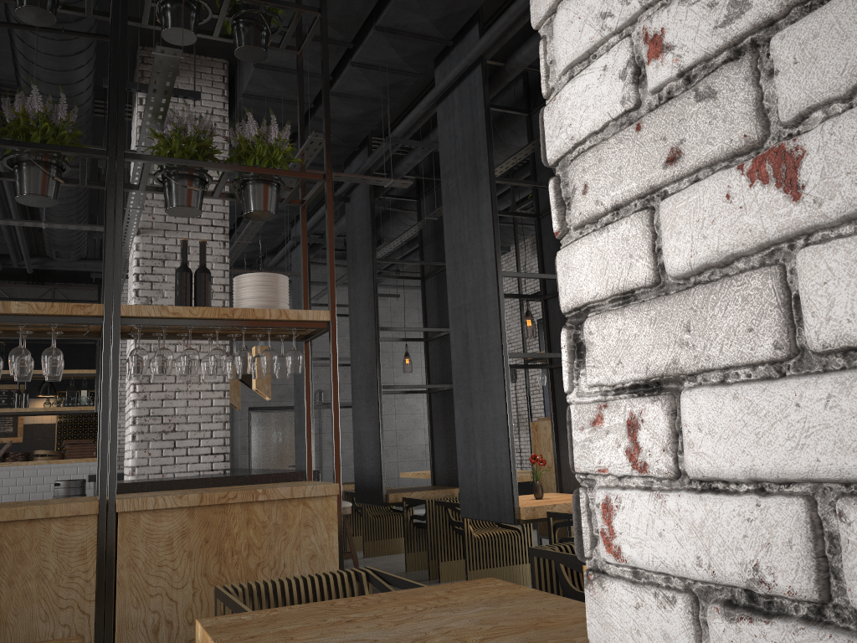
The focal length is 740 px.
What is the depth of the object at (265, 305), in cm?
453.0
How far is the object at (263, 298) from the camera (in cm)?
454.0
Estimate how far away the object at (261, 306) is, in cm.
452.7
